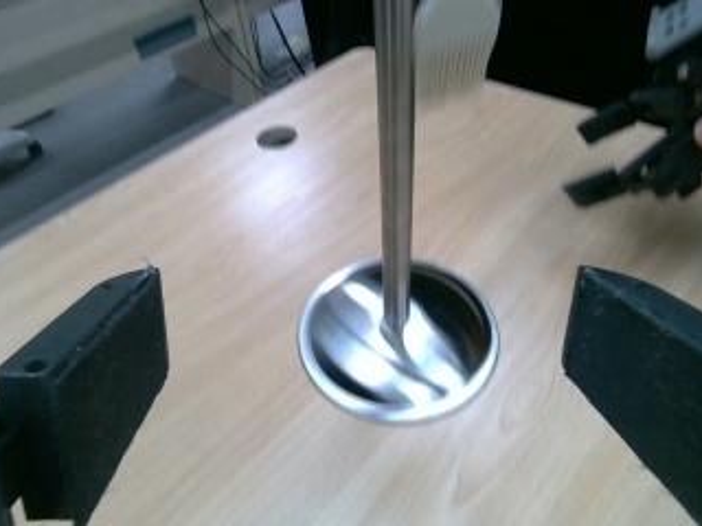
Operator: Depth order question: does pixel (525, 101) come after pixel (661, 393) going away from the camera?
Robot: Yes.
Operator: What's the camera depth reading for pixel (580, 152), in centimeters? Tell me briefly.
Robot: Relative to the camera, pixel (580, 152) sits at a depth of 50.9 cm.
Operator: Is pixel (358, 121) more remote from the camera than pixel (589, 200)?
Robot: Yes.
